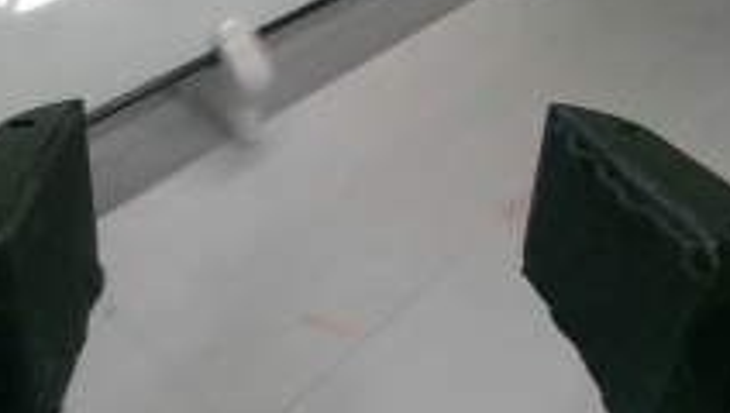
Q: What depth does the camera see point (x=136, y=342) at?
A: I'd say 18.5 centimeters.
Q: What depth would a depth sensor at the camera report for point (x=39, y=339)?
A: Looks like 8.2 centimeters.
Q: What distance separates point (x=32, y=194) from the camera?
A: Point (x=32, y=194) sits about 8.3 centimeters away.
